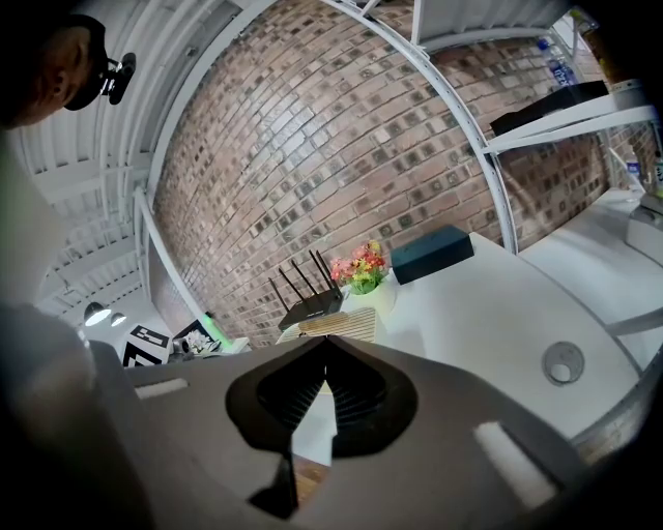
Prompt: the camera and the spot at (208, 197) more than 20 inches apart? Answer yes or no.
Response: yes

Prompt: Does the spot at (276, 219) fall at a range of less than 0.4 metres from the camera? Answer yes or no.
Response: no

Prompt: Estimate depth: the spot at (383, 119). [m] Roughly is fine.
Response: 0.40

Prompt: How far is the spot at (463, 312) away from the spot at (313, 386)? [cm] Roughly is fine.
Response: 30

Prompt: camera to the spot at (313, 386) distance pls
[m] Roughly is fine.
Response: 0.09

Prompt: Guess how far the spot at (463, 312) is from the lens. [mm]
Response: 240

